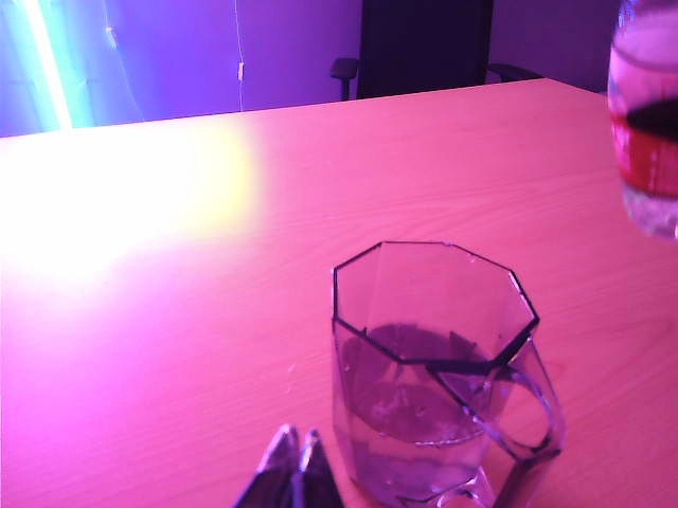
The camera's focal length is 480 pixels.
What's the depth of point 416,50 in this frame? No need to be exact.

Approximately 1.67 metres.

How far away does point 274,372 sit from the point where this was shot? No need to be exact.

Approximately 0.29 metres.

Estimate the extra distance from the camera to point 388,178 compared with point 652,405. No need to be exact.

Approximately 0.25 metres.

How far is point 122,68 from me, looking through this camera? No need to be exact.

Approximately 1.60 metres.

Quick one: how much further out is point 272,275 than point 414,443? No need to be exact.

Approximately 0.18 metres.

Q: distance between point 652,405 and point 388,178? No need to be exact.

Approximately 0.33 metres.

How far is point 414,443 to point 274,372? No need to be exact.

Approximately 0.12 metres.

